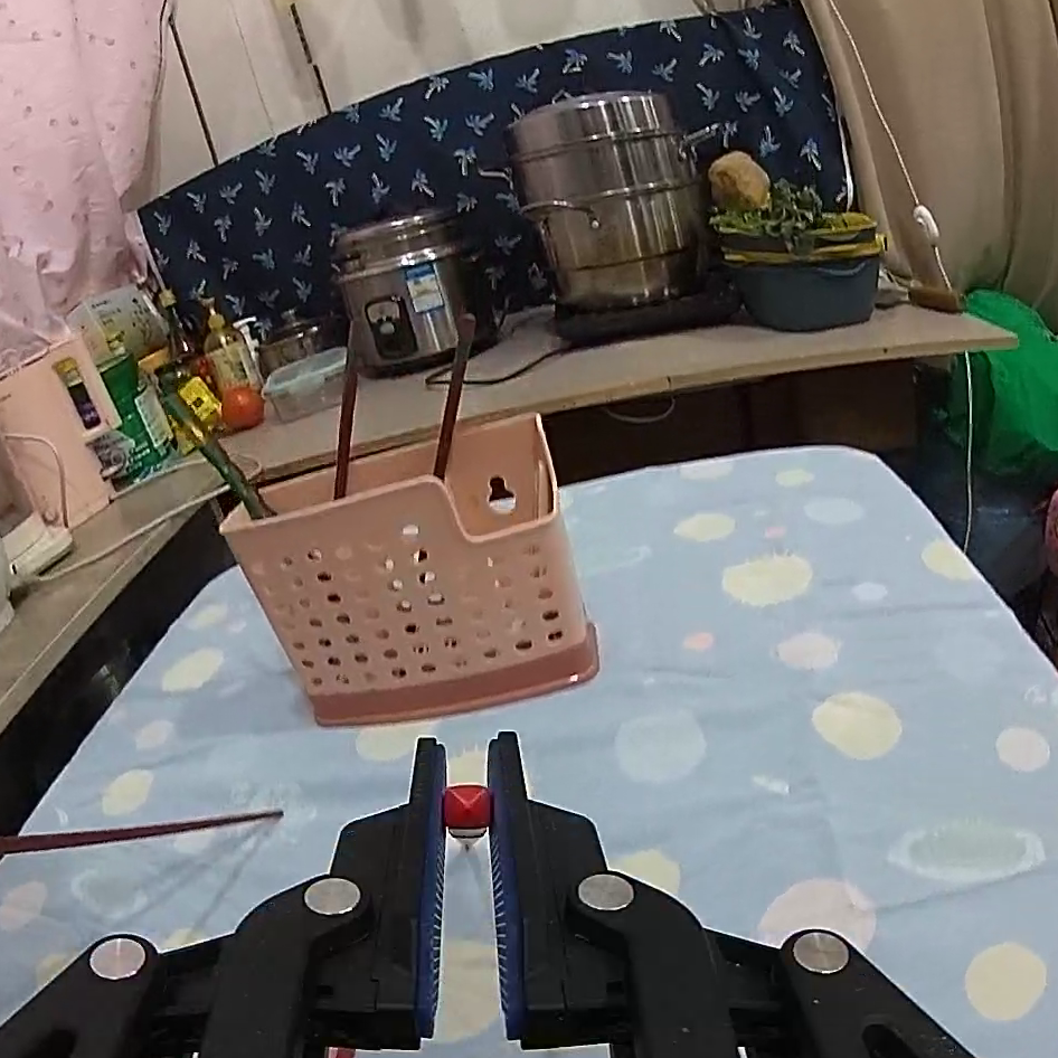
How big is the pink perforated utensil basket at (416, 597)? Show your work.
Physical size ≈ 15.9 cm
Edges: (375, 454), (446, 714)
Size in the image = √((446 - 375)² + (714 - 454)²) = 270 px
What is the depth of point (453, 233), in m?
1.03
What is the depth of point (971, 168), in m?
0.82
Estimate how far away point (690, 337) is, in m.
0.89
